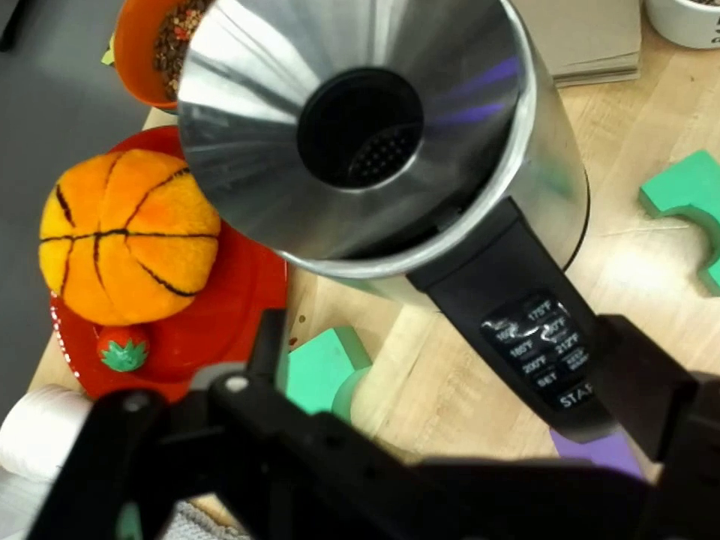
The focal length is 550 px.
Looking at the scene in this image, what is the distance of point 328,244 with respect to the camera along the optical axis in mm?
178

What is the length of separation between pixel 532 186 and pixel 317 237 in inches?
3.01

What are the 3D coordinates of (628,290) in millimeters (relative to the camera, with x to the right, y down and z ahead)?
(169, 13, 354)

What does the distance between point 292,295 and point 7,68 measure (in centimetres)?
216.5

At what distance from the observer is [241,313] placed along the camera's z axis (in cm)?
44.7

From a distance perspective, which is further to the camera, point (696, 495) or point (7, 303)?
point (7, 303)

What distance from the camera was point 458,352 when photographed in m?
0.390

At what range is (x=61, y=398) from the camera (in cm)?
46.9

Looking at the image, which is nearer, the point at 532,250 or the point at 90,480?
the point at 90,480

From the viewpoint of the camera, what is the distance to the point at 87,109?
1845mm

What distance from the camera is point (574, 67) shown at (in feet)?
1.186

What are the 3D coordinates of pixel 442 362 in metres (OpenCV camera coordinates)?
(0.059, 0.066, 0.395)

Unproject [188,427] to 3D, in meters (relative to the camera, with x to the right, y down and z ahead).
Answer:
(-0.034, 0.031, 0.108)

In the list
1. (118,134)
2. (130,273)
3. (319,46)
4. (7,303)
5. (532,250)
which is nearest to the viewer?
(319,46)

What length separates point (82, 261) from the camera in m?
0.393

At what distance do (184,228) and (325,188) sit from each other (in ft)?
0.848

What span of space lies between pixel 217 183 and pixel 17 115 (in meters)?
2.241

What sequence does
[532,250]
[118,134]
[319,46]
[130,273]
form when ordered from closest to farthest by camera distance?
[319,46] < [532,250] < [130,273] < [118,134]

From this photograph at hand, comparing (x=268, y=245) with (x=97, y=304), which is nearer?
(x=268, y=245)

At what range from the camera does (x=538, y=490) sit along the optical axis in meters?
0.090

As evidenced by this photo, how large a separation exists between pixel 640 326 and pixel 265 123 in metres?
0.288

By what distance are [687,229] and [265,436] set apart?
1.101 ft

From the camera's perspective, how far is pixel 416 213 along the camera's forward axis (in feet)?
0.566
